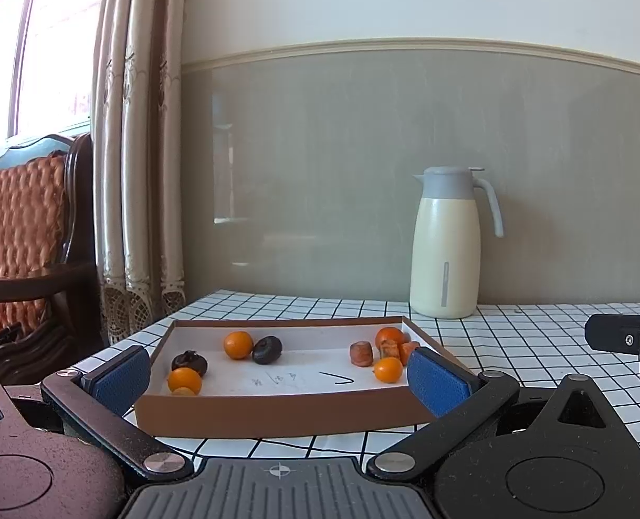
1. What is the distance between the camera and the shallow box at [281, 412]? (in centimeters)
33.9
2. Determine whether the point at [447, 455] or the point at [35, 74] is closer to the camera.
point at [447, 455]
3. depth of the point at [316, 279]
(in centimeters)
88.2
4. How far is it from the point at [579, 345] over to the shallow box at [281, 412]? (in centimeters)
50.7
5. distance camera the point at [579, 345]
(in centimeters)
53.6
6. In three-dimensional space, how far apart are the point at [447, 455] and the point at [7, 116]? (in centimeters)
176.5
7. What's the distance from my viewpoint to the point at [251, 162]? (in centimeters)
87.9
